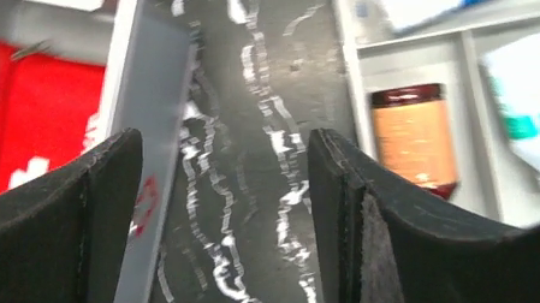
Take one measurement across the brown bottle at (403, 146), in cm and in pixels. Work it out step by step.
Actual size ≈ 4.1 cm
Edges: (379, 150), (450, 139)
Size in pixels = √((450 − 379)² + (150 − 139)²) = 72 px
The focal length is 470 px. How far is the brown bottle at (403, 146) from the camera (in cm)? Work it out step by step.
Depth = focal length × actual size / size in pixels = 470 × 4.1 / 72 = 26.8 cm
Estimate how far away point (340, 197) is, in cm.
10.3
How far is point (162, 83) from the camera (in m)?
0.292
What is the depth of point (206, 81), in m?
0.344
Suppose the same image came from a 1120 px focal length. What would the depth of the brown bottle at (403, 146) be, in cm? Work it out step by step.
Depth = focal length × actual size / size in pixels = 1120 × 4.1 / 72 = 63.8 cm
